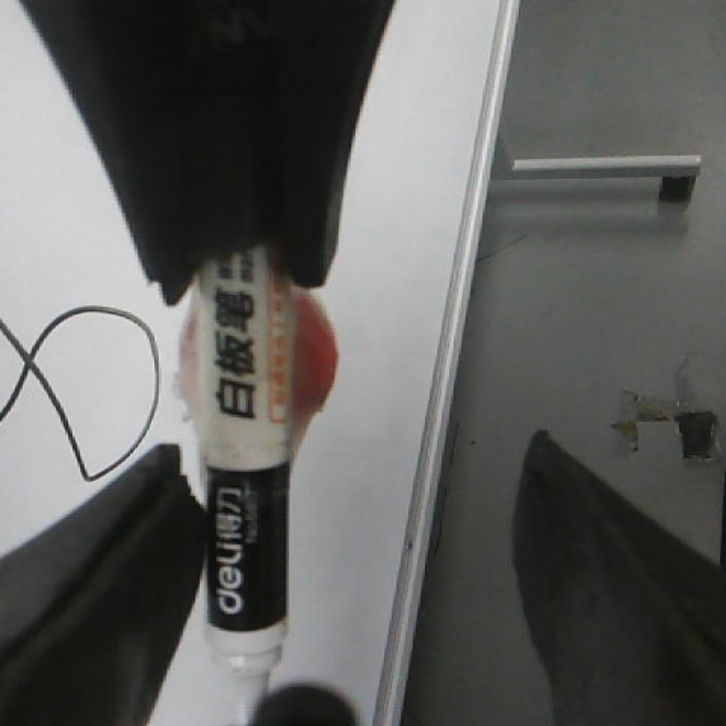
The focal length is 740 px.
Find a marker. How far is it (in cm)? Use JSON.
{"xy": [244, 303], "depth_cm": 11.6}
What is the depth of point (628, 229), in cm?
125.3
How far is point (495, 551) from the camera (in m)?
1.115
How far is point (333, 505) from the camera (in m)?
0.410
